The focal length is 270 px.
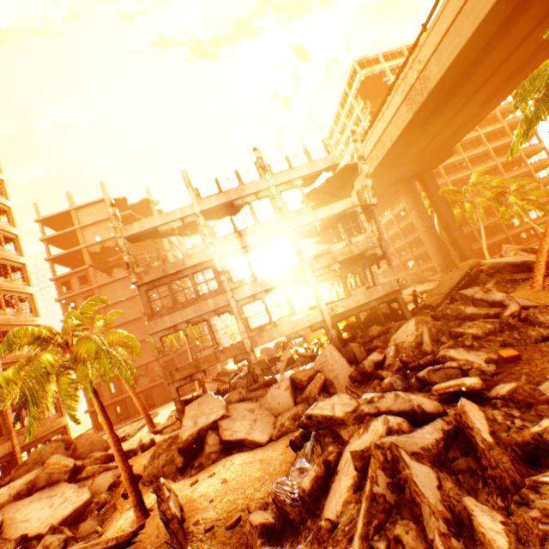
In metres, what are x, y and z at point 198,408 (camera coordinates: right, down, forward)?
(-3.84, 6.80, 13.90)

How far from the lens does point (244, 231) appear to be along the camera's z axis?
17.5 m

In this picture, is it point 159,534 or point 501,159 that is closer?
point 159,534

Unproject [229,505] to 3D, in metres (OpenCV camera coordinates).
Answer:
(-1.34, 6.88, 8.16)

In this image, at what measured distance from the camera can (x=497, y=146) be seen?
157 ft

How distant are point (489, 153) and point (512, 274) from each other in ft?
145

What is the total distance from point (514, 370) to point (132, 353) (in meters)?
27.5

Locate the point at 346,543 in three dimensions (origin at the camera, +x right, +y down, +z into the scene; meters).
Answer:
(1.11, 4.17, 4.26)

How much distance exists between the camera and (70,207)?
4059cm

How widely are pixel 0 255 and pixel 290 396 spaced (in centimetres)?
2712

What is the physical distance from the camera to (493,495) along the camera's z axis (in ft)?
13.5

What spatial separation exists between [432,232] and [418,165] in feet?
27.9

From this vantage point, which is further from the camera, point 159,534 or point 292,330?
point 292,330

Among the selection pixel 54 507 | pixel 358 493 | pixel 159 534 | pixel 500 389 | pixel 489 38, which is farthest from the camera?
pixel 489 38

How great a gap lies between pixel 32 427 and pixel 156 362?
141 ft

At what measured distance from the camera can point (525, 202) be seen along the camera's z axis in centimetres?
2412

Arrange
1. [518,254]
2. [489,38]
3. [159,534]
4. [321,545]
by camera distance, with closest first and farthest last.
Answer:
[321,545]
[159,534]
[489,38]
[518,254]

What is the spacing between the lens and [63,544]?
28.0 ft

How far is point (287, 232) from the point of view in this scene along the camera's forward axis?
57.5 ft

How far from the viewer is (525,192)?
26.1 metres

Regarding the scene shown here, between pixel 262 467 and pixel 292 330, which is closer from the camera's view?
pixel 262 467

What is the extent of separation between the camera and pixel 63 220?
4203 cm

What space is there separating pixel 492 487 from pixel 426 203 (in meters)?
40.5
